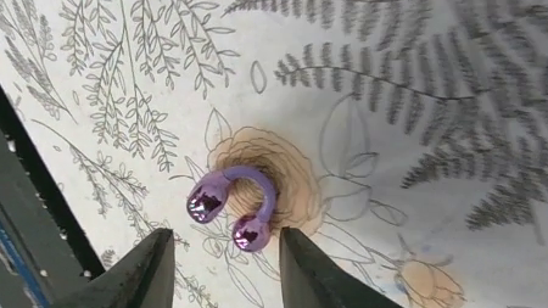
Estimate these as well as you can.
Q: lateral offset of the lilac earbud at pixel (251,233) from the end effector's fingertips. Answer: 0.8 centimeters to the right
Along the tool's pointing axis, how far past the tip is the lilac earbud at pixel (251,233)? Answer: 1.4 centimeters
